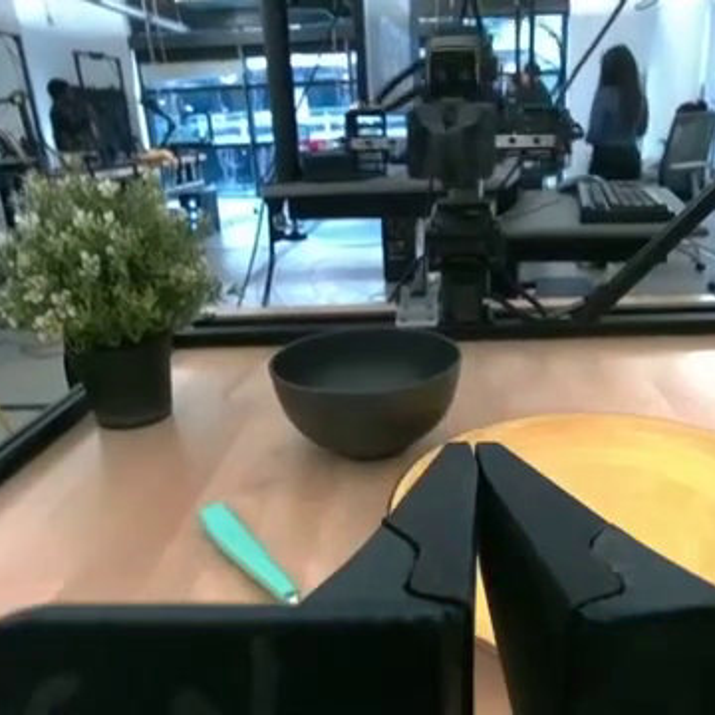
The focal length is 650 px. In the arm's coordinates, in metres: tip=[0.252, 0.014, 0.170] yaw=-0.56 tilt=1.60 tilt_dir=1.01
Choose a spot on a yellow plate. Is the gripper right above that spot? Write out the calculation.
Yellow plate: pixel (706, 497)
Going straight down, the gripper lands: below the picture
Error right in the picture ~ 0.166 m
Error up in the picture ~ 0.268 m
Picture right, in the arm's axes = (cos(yaw), sin(yaw)) = (cos(-0.56), sin(-0.56)) = (0.847, -0.531)
Picture up, in the arm's axes = (-sin(yaw), cos(yaw)) = (0.531, 0.847)
Move = error right * picture right + error up * picture up = 0.166 * (0.847, -0.531) + 0.268 * (0.531, 0.847) = (0.283, 0.139) m
Target = tip + move = (0.252, 0.014) + (0.283, 0.139) = (0.535, 0.153) m
Length of the move = sqrt(0.283**2 + 0.139**2) = 0.315 m
Lined up (within 0.02 m)? 0.315 >= 0.02, so no
